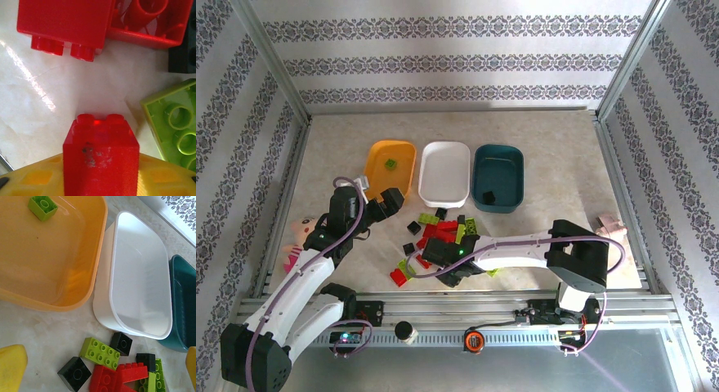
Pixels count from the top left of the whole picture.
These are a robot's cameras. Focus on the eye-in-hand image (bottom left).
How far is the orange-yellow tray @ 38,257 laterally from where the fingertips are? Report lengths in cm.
left 10.4 cm

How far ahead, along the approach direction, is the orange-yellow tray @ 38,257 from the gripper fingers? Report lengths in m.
approximately 0.176 m

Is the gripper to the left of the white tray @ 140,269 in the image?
yes

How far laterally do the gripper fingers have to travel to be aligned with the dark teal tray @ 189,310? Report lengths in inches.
right 9.6 in

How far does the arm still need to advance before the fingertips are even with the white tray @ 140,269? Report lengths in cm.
approximately 32.0 cm

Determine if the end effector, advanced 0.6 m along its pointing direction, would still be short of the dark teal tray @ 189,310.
no

